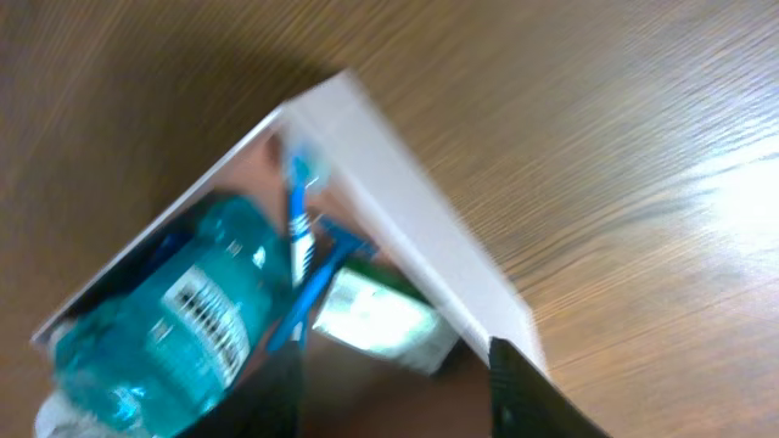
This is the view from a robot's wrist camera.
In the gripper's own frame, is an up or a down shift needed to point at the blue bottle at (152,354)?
Down
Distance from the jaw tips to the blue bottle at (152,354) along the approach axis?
1.6 inches
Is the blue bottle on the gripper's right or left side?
Left
